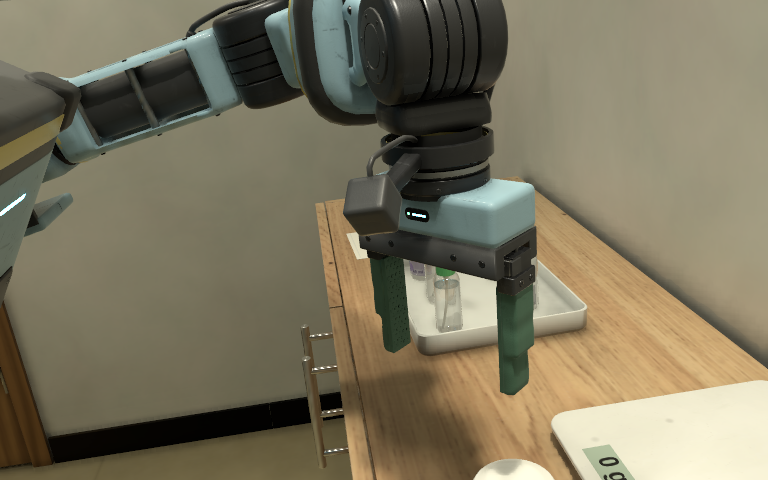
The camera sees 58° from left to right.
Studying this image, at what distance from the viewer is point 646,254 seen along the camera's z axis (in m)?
0.93

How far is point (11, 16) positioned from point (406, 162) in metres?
1.60

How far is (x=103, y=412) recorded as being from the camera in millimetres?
1990

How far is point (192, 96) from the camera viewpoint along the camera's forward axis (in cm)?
67.2

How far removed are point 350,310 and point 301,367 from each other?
46.60 inches

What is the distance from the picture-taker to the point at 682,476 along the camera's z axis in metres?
0.52

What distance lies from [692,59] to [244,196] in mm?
1294

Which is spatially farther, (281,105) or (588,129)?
(281,105)

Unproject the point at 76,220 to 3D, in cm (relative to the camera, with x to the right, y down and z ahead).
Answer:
(-80.4, -5.1, 179.8)

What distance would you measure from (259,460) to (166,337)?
0.43 metres

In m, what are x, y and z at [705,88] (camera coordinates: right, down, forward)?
(0.347, -0.164, 0.743)

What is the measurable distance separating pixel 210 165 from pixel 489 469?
4.779 ft

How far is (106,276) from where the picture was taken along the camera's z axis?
6.098 ft

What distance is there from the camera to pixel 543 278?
35.68 inches

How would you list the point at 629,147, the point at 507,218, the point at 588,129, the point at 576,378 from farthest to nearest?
the point at 588,129, the point at 629,147, the point at 576,378, the point at 507,218

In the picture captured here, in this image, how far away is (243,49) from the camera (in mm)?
631

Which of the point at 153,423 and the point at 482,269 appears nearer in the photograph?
the point at 482,269

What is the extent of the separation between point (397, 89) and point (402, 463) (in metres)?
0.35

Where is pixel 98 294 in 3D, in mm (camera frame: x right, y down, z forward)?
(-777, 148, 1872)

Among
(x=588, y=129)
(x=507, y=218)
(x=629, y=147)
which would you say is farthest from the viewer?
(x=588, y=129)

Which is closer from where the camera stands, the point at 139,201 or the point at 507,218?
the point at 507,218

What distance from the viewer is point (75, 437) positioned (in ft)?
6.54

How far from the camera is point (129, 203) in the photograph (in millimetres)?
1802
